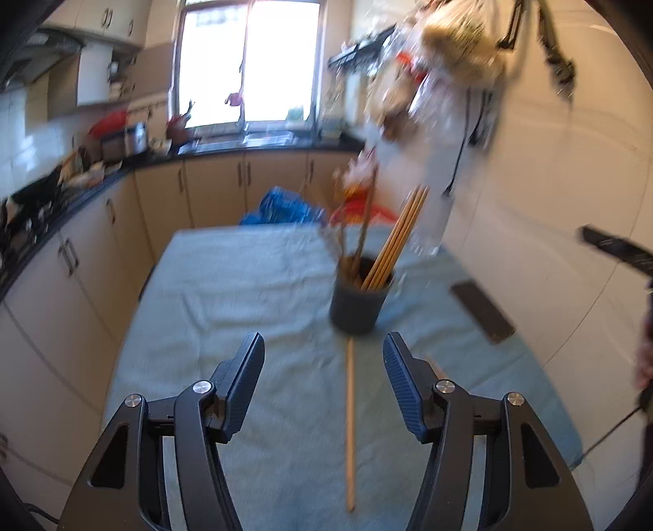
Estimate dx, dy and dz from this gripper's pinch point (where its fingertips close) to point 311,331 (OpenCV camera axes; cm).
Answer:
(-2.0, 5.6, 24.4)

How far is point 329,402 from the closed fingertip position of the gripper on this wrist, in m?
0.200

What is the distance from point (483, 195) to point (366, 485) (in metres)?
0.732

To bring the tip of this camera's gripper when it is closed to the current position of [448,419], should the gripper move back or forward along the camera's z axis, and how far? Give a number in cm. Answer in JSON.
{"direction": "back", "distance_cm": 7.2}

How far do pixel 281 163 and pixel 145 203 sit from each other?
910 millimetres

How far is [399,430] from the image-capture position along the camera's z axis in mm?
255

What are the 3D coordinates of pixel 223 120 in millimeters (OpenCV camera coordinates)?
(-794, -1193, 1592)

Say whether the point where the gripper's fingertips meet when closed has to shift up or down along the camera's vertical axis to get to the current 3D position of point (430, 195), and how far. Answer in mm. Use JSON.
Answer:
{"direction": "up", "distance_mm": 212}

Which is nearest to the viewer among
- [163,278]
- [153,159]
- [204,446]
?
[204,446]

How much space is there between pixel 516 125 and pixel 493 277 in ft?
1.405

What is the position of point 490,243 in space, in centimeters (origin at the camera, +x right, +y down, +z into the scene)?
(46.9, -8.2, 59.6)

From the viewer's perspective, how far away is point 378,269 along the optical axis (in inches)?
13.52

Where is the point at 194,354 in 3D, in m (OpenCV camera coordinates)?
(-0.187, 0.118, 0.312)

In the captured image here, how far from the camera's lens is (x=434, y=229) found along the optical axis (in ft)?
1.820

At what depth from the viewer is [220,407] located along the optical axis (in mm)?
67

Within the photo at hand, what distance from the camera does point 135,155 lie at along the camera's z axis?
1086mm

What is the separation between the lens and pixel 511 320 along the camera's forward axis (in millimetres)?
524

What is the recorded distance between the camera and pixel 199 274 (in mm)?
455

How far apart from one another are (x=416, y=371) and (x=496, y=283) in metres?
0.666

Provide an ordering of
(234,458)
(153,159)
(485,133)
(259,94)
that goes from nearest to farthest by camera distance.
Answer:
(234,458), (485,133), (153,159), (259,94)

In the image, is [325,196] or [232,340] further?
[325,196]

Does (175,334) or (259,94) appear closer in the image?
(175,334)

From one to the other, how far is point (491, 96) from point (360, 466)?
86.4 centimetres

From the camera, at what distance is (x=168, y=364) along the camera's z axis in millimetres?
289

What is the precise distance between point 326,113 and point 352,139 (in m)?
0.315

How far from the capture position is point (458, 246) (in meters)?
0.734

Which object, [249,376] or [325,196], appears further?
[325,196]
